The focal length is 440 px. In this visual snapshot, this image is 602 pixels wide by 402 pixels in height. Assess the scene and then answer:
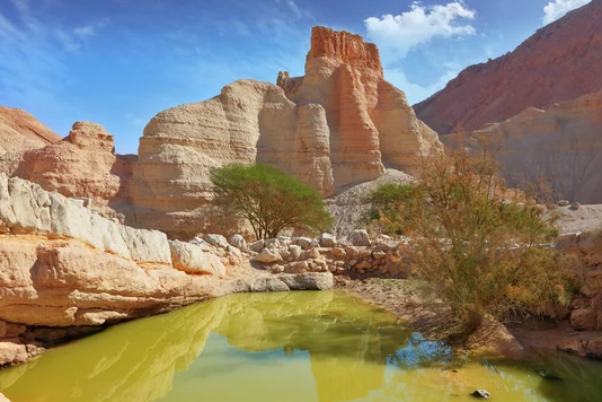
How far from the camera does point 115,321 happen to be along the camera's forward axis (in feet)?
24.7

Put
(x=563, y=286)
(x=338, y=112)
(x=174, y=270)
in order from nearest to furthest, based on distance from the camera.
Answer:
1. (x=563, y=286)
2. (x=174, y=270)
3. (x=338, y=112)

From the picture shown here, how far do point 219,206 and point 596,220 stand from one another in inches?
706

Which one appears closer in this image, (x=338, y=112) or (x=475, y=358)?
(x=475, y=358)

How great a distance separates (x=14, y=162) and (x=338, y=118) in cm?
2259

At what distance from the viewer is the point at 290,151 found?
31.1 m

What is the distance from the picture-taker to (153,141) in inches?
1030

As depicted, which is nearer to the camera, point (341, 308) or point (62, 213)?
point (62, 213)

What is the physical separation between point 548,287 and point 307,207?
1510 cm

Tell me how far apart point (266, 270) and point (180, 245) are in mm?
3024

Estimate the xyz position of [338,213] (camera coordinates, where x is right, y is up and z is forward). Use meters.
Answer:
(2.57, -0.88, 29.79)

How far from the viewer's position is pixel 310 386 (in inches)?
199

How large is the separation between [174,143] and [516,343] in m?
23.6

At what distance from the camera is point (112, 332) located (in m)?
7.11

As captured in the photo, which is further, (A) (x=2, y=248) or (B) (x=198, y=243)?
(B) (x=198, y=243)

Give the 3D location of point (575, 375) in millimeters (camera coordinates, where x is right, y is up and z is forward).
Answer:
(3338, -2119, 5375)

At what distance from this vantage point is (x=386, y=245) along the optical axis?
41.0 feet

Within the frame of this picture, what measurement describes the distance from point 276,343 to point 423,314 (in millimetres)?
2866

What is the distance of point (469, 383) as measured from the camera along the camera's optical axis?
5065 millimetres

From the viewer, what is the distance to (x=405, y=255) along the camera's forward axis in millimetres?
7678

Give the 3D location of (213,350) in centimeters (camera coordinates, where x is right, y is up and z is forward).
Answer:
(-131, -224, 648)

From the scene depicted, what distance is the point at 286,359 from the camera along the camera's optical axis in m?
5.98

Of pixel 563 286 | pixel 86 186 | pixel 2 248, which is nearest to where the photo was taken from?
pixel 2 248
